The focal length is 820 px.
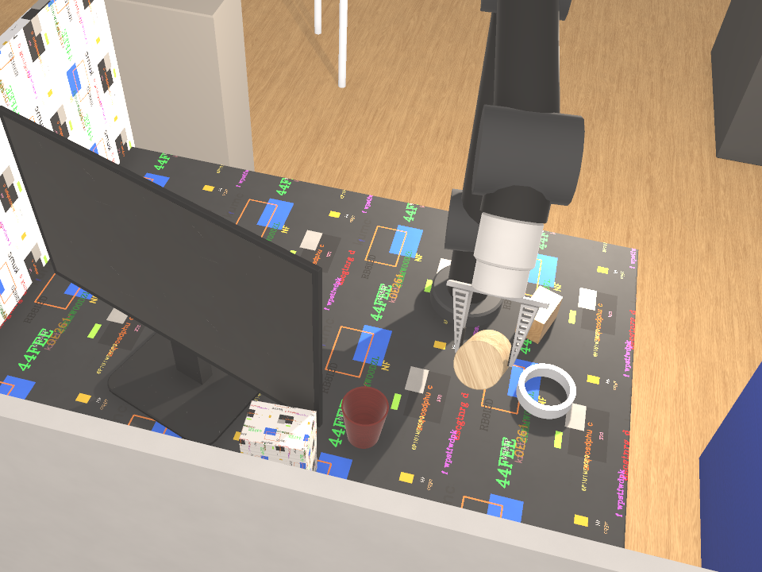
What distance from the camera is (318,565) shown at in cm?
74.7

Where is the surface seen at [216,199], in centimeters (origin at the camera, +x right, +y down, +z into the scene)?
(-33.2, -17.4, 166.3)

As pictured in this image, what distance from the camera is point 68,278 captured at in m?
1.350

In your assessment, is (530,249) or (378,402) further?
(378,402)

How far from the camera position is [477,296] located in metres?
1.451

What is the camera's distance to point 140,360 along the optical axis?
4.510ft

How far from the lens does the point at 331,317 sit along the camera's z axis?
147.2cm

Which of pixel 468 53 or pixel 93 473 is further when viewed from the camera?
pixel 468 53

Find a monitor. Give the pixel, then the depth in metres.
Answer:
(176, 287), 1.164 metres

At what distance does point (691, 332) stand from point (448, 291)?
117.7 cm

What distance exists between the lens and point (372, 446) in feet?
4.258

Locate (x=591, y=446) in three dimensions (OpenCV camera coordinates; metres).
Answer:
(0.337, 0.256, 1.319)

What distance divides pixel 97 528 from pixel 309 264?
1.179 feet

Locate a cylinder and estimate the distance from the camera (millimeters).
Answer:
[482, 359], 944 millimeters

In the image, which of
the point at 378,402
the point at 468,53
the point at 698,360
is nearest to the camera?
the point at 378,402

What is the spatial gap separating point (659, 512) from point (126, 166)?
4.782 ft

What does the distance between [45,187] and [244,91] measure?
4.122ft

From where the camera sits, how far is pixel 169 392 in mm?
1335

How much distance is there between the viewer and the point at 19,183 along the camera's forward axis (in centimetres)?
138.6
